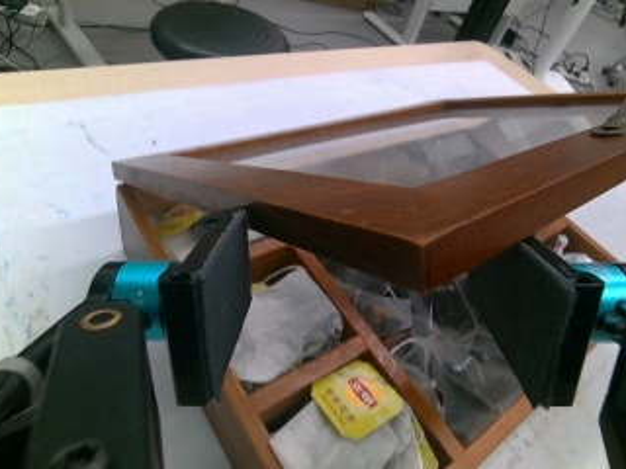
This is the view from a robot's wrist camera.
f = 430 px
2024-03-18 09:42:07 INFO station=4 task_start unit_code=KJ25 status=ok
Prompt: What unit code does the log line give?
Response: The unit code in the log line is KJ25.

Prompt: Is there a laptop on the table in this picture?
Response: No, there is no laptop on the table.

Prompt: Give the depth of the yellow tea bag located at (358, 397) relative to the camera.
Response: 0.170 metres

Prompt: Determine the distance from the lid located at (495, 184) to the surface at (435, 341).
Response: 0.143 metres

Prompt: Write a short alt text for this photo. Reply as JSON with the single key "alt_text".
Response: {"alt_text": "A robot gripper at the raised lid of a wooden box holding tea bags"}

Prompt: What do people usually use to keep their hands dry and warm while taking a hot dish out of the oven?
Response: Oven mitts

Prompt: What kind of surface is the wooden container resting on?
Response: It is resting on a white tabletop with a light wood-coloured edge.

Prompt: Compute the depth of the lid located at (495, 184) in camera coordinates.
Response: 0.092 metres

